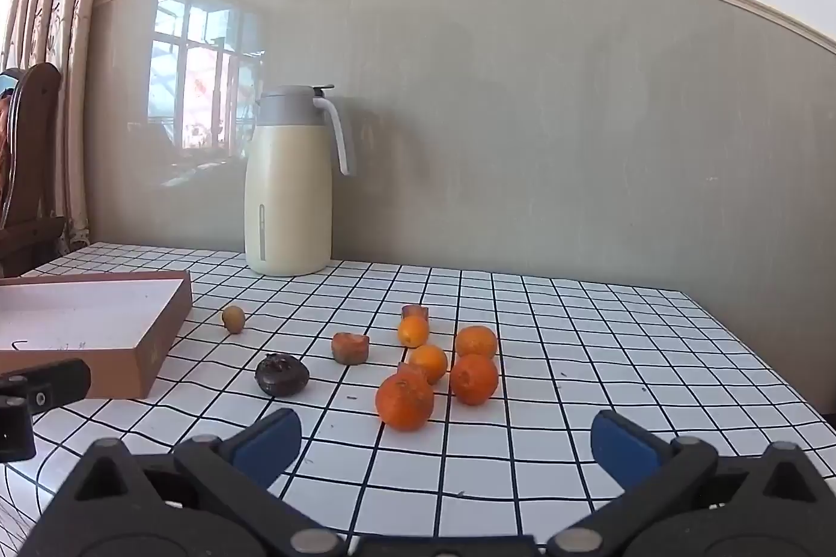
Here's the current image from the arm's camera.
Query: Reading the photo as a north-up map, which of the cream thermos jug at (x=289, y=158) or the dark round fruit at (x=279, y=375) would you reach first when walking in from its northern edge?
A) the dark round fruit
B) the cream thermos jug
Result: B)
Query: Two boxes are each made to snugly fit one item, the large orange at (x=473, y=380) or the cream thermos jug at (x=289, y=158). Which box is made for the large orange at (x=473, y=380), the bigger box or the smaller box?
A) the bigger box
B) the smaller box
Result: B)
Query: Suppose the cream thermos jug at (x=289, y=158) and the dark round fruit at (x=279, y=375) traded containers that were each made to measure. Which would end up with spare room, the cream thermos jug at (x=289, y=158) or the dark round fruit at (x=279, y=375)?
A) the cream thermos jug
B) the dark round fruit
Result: B)
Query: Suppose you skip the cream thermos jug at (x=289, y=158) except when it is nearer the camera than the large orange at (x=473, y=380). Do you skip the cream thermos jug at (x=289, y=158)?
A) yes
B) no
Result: A)
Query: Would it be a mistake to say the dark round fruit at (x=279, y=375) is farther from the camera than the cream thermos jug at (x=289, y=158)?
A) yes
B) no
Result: A)
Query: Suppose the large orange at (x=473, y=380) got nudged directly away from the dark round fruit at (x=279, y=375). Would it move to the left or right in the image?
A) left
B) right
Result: B)
